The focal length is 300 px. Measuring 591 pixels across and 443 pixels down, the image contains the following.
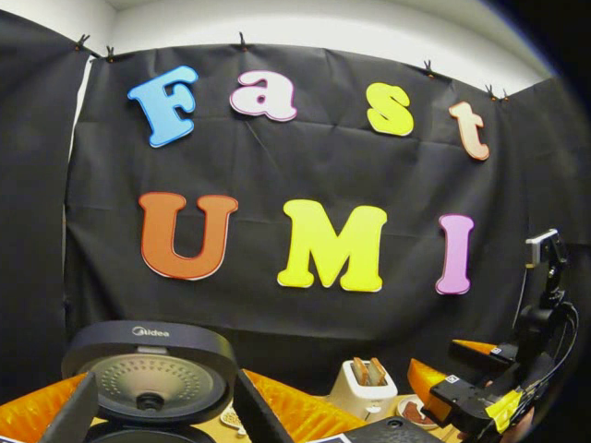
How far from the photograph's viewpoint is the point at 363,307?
0.856m

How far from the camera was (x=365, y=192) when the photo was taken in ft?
2.978

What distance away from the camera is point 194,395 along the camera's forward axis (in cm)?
30.5

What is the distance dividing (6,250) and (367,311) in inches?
42.73

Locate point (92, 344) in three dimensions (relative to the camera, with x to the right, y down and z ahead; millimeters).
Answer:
(-181, 134, 205)

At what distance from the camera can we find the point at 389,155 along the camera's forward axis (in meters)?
0.926

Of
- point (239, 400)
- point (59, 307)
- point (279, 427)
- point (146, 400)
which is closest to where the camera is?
point (279, 427)

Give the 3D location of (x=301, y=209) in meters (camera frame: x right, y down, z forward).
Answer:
(0.020, -0.042, 0.891)

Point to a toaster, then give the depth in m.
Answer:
[367, 376], 0.623 m

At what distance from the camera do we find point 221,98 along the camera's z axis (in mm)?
912

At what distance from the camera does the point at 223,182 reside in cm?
87.6

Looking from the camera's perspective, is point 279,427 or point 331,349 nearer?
point 279,427

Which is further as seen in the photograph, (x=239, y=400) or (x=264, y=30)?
(x=264, y=30)

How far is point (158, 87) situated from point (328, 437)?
3.693 feet

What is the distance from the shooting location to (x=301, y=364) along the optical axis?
797 millimetres

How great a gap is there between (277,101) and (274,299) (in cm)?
71.2

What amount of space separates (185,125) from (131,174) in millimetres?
260

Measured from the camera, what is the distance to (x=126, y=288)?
764 mm
